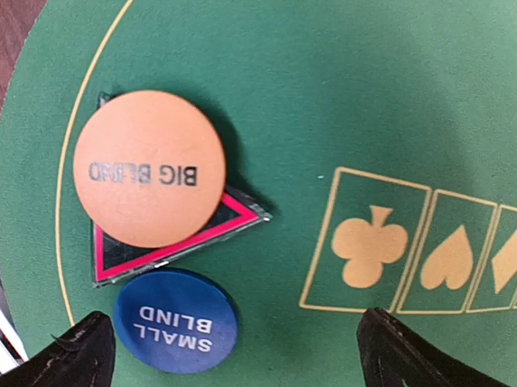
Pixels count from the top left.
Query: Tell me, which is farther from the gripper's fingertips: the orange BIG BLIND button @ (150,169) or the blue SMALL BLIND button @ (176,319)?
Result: The orange BIG BLIND button.
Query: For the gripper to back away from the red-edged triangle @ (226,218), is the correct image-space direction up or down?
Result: Down.
